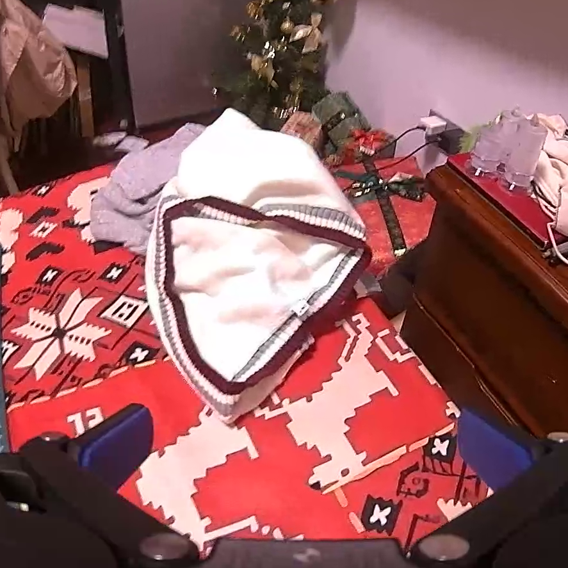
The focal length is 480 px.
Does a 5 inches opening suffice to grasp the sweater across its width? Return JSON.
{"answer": false}
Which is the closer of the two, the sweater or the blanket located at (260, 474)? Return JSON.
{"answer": "blanket"}
